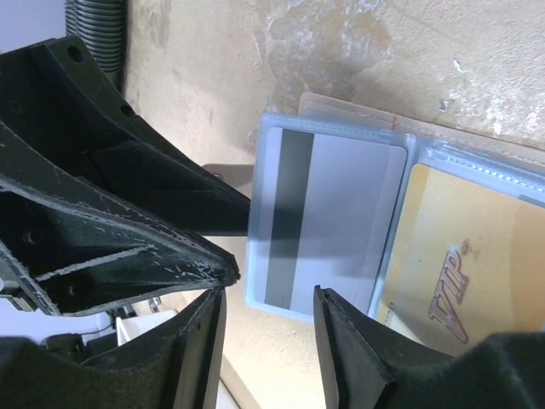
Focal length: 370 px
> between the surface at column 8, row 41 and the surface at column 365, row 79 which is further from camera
The surface at column 8, row 41.
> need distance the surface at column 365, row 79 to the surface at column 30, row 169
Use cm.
~13cm.
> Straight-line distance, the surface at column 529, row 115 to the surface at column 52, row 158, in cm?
~18cm.
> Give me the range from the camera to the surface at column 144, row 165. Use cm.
~17cm.
